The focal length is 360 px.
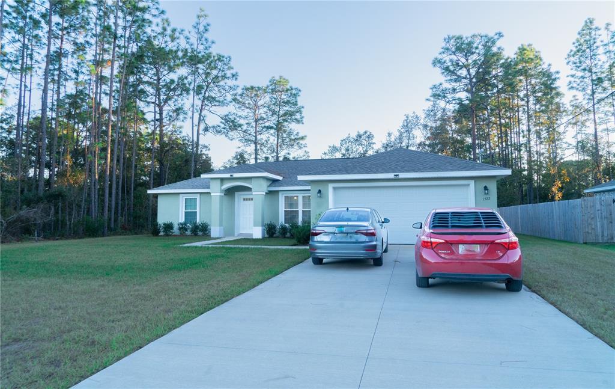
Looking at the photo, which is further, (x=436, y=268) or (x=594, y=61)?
(x=594, y=61)

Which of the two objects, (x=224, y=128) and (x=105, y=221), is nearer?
(x=105, y=221)

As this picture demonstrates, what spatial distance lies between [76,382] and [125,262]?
7633mm

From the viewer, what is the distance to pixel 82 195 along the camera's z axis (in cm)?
2561

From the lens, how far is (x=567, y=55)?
29.7m

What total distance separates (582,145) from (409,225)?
1167 inches

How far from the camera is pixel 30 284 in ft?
23.6

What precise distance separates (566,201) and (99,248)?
2018 centimetres

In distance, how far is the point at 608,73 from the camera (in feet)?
91.5

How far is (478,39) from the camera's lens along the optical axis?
30.5 metres

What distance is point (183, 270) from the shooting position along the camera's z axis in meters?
8.78

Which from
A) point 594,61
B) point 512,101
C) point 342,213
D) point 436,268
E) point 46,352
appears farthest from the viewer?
point 512,101

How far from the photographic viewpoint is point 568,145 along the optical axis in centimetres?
3675

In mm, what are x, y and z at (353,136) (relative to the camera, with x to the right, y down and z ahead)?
(5779, -7252, 45188)

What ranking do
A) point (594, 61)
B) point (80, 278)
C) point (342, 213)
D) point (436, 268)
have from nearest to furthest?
point (436, 268) → point (80, 278) → point (342, 213) → point (594, 61)

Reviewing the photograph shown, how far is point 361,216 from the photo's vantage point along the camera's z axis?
9297 millimetres

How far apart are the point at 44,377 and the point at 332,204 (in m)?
12.0

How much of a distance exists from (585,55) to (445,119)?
1357 centimetres

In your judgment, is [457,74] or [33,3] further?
[457,74]

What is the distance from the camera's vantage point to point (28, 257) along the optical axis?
11.7 metres

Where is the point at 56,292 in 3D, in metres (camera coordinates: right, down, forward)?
(-4.52, 1.77, 6.48)

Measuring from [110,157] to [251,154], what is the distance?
13.9m

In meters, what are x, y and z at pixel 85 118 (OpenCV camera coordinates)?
(-16.81, -5.73, 27.22)
